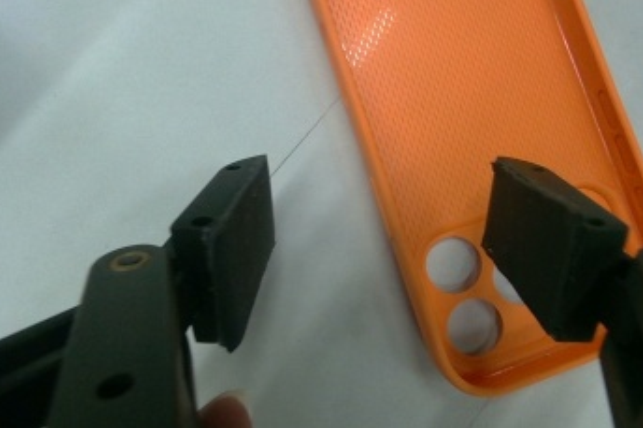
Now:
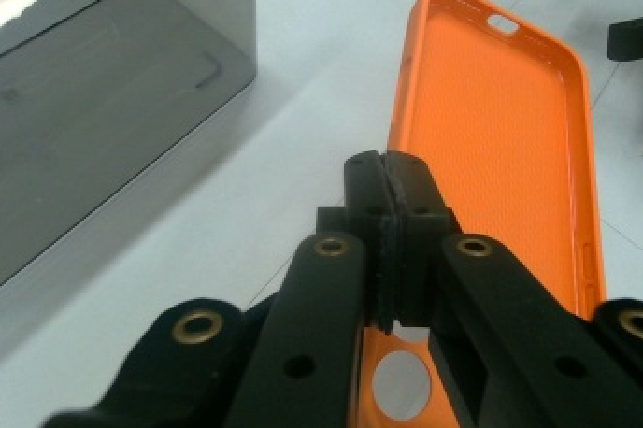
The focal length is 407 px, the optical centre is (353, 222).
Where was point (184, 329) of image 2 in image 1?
on the gripper
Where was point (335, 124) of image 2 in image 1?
[140, 148]
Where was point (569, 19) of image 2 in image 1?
out of view
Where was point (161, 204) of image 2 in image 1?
out of view
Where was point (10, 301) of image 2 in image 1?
out of view
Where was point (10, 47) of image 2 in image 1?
out of view
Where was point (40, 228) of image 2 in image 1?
out of view
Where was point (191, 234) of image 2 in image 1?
out of view
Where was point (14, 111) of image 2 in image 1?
out of view
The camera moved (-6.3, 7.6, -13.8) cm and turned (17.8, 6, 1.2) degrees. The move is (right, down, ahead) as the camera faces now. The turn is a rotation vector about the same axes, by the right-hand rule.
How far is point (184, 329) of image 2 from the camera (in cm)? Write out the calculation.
In image 1: it moves with the camera, so can't triangulate
Estimated depth ≈ 6.1 cm
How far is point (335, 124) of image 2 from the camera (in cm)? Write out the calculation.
In image 1: (140, 148)
Lens distortion: small
Corrected for the turn = (140, 148) rotated by (-17.8, -6, -1.2) degrees = (84, 280)
Shift in x = 84 - 335 = -251 px
Pixels from centre = 84 - 353 = -269 px
Depth = (focal length × move right - pixels from centre × move ahead) / shift = (407 × (-6.3) - (-269) × (-13.8)) / (-251) = (-2564.1 - 3712.2) / (-251) = -6276.3 / (-251) = 25.0 cm
